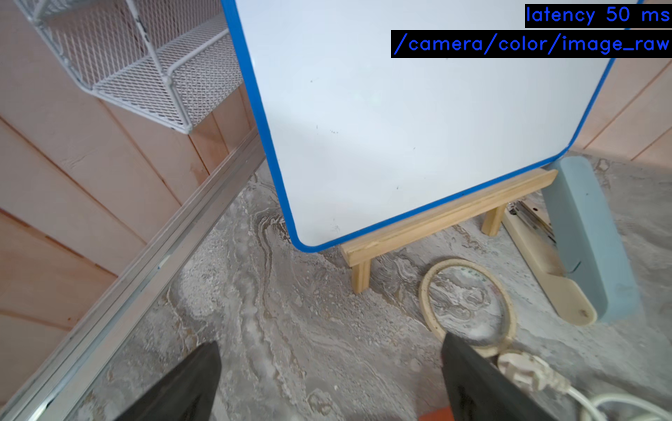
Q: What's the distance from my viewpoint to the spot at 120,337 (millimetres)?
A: 233 millimeters
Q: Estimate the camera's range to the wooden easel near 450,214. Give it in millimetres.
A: 206 millimeters
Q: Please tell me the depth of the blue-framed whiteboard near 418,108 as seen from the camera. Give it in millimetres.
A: 161 millimeters
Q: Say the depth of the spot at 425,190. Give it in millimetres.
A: 202 millimeters
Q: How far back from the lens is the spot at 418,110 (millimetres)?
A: 161 millimeters
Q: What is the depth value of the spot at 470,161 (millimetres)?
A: 203 millimeters
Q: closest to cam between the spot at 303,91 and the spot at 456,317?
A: the spot at 303,91
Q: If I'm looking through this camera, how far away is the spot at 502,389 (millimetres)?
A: 64 millimeters
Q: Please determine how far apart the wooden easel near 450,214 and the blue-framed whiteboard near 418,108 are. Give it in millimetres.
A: 93 millimeters
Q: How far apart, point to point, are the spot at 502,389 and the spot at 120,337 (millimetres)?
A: 313 millimeters
